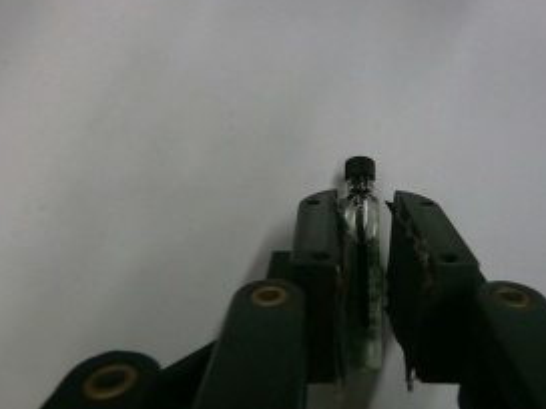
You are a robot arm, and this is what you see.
[INFO] estimated 3D distance, the surface at 344,117 to the surface at 412,371: 76 millimeters
[INFO] estimated 3D distance, the surface at 468,229 to the surface at 368,349: 48 millimeters
[INFO] estimated 3D distance, the surface at 484,263 to the surface at 213,43: 103 millimeters
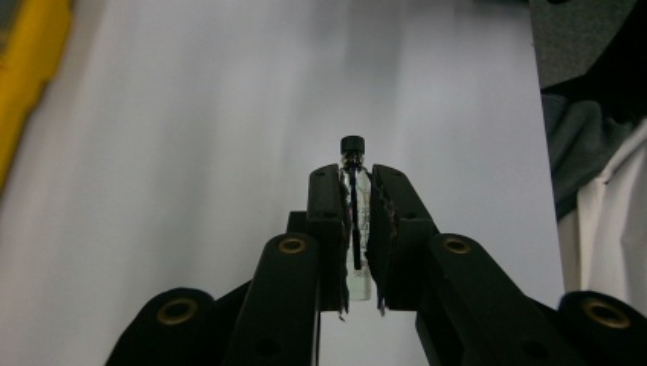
[INFO] estimated 3D distance, the black screw cap located at 351,145 to the surface at 397,148: 143 millimeters
[INFO] estimated 3D distance, the surface at 48,112 to the surface at 295,202: 188 millimeters
[INFO] estimated 3D distance, the surface at 135,37 to the surface at 46,67: 62 millimeters
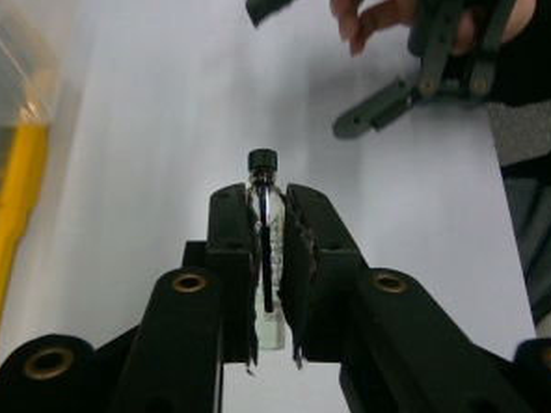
[INFO] estimated 3D distance, the surface at 229,293 to the surface at 255,389: 206 millimeters
[INFO] estimated 3D distance, the surface at 360,309 to the surface at 153,393: 38 millimeters
[INFO] estimated 3D distance, the surface at 121,15 to the surface at 445,45: 297 millimeters
